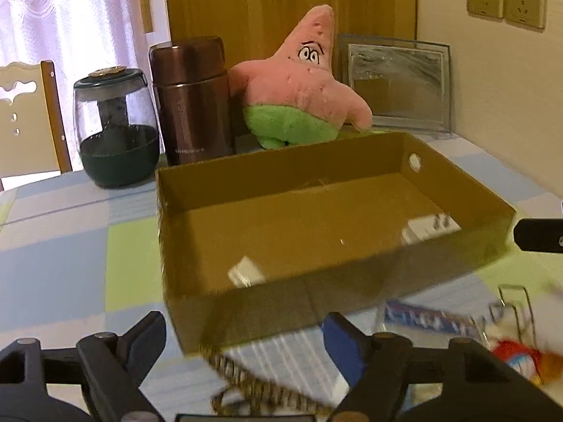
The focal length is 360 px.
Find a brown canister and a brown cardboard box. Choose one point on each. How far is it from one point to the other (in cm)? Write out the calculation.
Brown canister: pixel (190, 82), depth ≈ 46.0 cm
Brown cardboard box: pixel (321, 217), depth ≈ 40.9 cm
Offset across the image ≈ 24.8 cm
Depth offset = 46.0 - 40.9 = 5.1 cm
Straight-line distance = sqrt(offset across the image^2 + depth offset^2) = sqrt(24.8^2 + 5.1^2) = 25.3 cm
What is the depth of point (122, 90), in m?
0.44
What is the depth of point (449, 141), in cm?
58.1
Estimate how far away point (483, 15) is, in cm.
44.2
